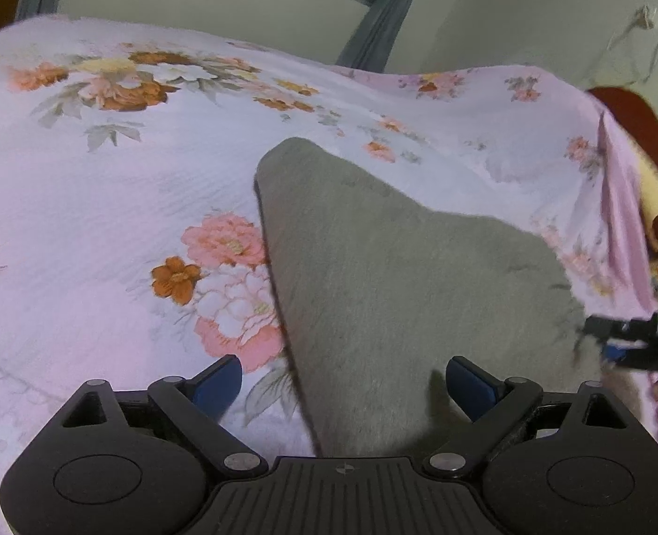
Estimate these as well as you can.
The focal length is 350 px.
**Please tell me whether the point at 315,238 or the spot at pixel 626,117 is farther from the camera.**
spot at pixel 626,117

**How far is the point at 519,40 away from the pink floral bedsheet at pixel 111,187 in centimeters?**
189.2

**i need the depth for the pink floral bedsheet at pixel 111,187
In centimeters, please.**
20.0

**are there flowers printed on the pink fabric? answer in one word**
yes

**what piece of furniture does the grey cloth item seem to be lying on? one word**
bed

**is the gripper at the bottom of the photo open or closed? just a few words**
it's open

